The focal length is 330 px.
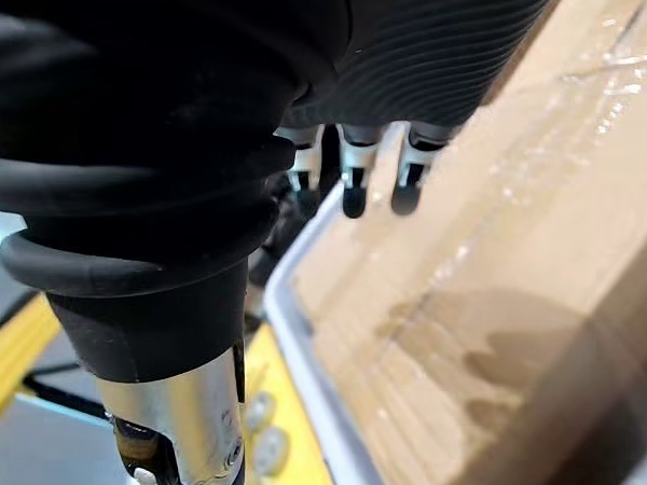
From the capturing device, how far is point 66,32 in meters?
0.037

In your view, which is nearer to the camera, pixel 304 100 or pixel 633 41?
pixel 304 100

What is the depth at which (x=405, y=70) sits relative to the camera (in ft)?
0.243

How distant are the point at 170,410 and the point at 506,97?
31.9cm

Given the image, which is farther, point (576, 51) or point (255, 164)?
point (576, 51)

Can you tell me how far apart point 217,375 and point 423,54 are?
8.2cm

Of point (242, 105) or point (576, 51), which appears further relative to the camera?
point (576, 51)

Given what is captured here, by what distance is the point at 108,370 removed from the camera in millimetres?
62

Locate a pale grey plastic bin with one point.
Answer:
(298,332)

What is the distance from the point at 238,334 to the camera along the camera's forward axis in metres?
0.074

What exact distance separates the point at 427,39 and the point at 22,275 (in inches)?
3.29

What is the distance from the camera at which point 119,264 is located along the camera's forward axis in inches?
1.94

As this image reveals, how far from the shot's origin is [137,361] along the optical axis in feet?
0.202

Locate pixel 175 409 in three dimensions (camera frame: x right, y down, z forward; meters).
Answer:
(-0.032, 0.036, 0.069)

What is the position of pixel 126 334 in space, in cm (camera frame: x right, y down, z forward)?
(-3.6, 1.7, 5.9)

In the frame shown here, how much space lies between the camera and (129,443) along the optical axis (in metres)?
0.071

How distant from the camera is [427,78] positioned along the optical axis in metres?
0.077

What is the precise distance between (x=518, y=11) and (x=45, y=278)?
3.68 inches
